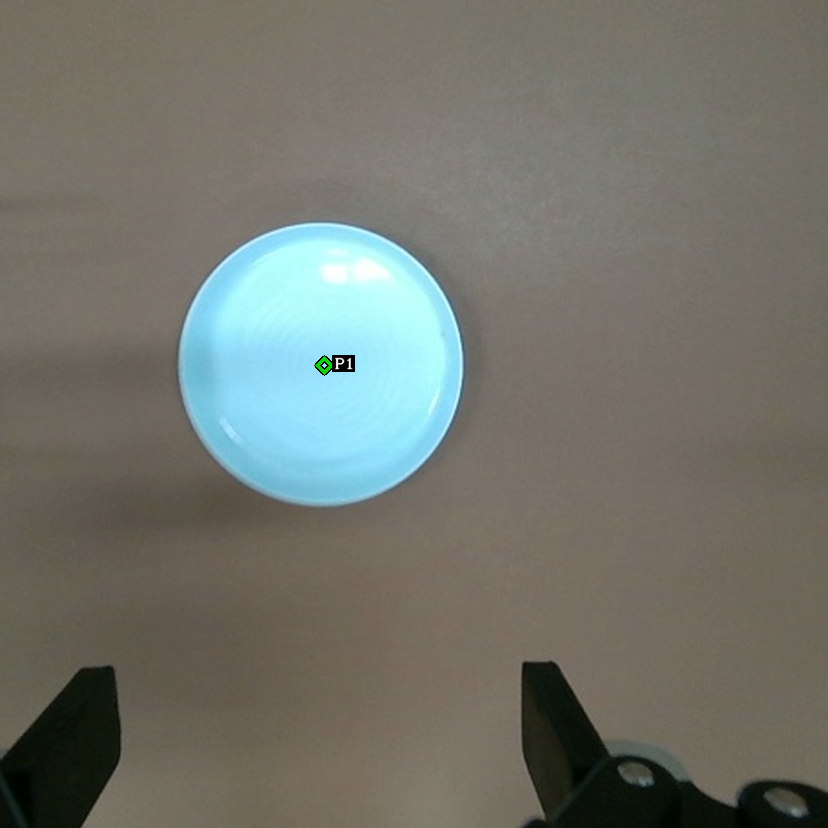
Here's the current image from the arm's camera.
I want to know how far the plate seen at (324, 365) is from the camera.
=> 45.7 centimetres
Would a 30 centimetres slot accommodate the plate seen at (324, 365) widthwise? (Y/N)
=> Y
